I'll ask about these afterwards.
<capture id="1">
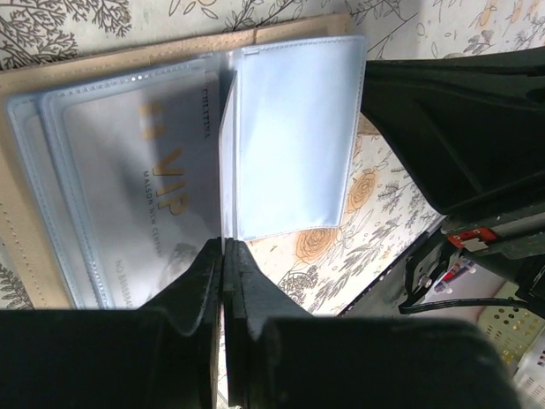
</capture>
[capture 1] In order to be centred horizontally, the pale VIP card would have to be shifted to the right.
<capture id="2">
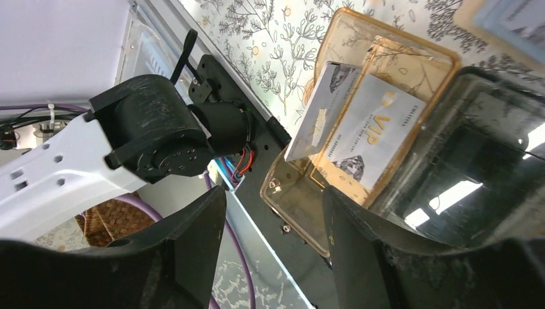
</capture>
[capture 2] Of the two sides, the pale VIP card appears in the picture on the right.
